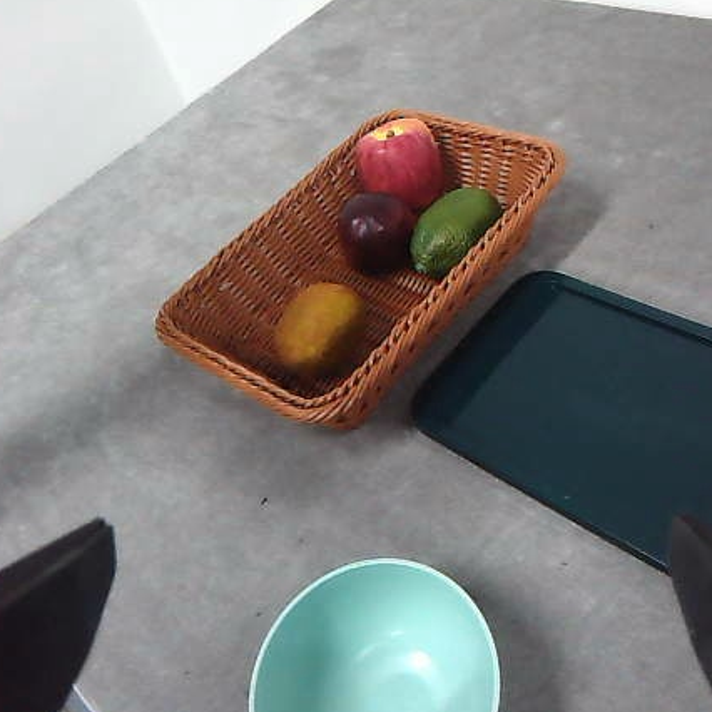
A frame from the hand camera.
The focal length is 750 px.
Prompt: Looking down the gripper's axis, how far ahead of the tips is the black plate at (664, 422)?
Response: Still 30.9 centimetres.

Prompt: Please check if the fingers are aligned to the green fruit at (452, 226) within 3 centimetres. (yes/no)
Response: no

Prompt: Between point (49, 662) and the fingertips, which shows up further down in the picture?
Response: In the picture, point (49, 662) appears further down.

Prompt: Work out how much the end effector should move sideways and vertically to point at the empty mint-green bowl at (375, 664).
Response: Needs 0.9 centimetres left and 22.7 centimetres down to point at the empty mint-green bowl.

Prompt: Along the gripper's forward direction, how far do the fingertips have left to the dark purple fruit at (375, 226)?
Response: Something like 44.6 centimetres.

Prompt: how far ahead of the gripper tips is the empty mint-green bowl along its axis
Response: About 21.5 centimetres, forward only.

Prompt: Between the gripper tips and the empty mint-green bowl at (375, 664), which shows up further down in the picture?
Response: In the picture, the empty mint-green bowl at (375, 664) appears further down.

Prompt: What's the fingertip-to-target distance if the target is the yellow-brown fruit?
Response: It measures 39.3 centimetres.

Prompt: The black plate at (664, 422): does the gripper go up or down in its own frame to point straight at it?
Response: To aim directly at the black plate at (664, 422), the end effector must shift, in its own frame, down.

